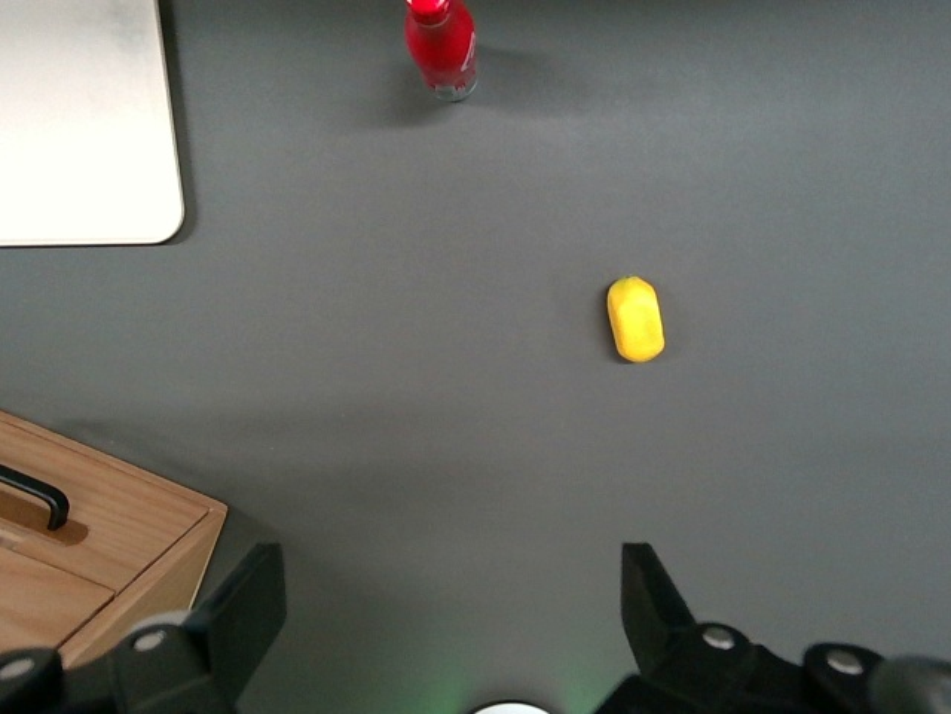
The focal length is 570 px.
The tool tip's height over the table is 425mm.
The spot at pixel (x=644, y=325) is 36mm above the table.
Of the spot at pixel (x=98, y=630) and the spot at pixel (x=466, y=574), the spot at pixel (x=98, y=630) is higher.
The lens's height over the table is 565mm.
